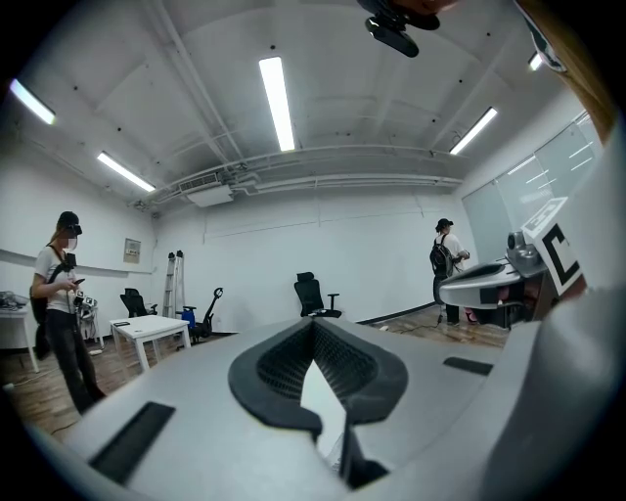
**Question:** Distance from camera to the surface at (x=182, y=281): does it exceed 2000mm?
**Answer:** yes

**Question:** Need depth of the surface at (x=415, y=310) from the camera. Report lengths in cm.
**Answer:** around 258.2cm

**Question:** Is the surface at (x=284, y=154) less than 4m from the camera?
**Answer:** yes

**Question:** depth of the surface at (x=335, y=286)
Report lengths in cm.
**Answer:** around 271.4cm

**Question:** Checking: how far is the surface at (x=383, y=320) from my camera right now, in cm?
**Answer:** around 255.0cm

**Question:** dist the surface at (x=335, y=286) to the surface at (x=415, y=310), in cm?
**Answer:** around 182.1cm

